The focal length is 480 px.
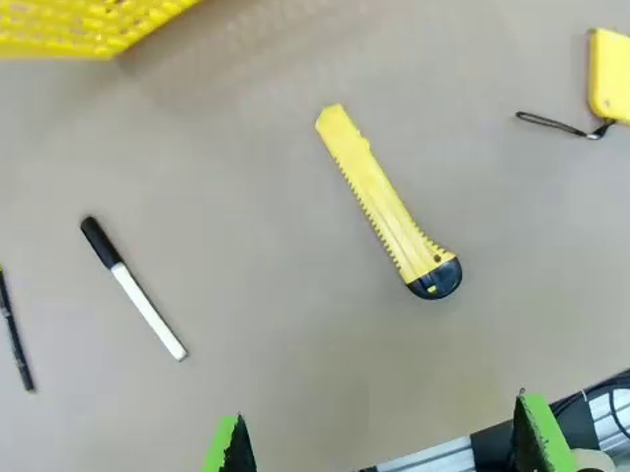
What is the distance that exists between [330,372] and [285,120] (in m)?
0.179

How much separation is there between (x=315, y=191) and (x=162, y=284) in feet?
0.456

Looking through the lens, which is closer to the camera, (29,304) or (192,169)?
(192,169)

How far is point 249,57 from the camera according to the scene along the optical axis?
1.056 ft

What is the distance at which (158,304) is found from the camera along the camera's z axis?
35.7 cm

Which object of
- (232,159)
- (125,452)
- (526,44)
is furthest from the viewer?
(125,452)

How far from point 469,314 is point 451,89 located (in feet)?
0.496

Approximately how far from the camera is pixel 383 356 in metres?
0.325

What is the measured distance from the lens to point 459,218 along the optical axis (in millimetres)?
304

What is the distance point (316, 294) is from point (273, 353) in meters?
0.057

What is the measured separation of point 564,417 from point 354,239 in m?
0.312

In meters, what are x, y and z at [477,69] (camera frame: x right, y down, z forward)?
(0.105, -0.112, 0.292)

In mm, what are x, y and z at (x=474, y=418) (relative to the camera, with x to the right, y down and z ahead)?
(115, 132, 316)

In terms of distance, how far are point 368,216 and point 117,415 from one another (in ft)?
0.923

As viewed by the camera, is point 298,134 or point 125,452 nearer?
point 298,134

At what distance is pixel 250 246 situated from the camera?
336 millimetres

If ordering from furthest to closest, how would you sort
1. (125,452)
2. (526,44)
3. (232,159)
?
(125,452), (232,159), (526,44)

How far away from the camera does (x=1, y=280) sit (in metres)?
0.392

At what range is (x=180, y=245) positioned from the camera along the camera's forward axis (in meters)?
0.347

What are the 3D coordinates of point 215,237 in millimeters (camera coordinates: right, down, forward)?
(-72, 0, 340)

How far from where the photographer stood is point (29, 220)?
37.7 centimetres

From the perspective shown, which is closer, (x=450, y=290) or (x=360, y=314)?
(x=450, y=290)

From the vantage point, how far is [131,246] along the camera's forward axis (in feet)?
1.169
